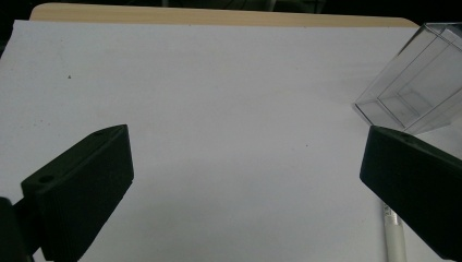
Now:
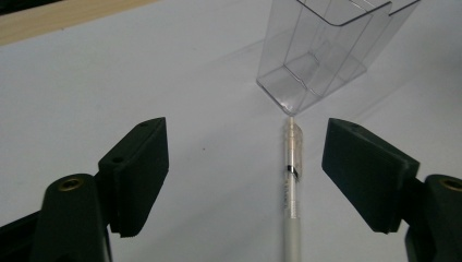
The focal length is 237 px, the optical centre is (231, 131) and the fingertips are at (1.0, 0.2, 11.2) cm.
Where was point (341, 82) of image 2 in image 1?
[430, 127]
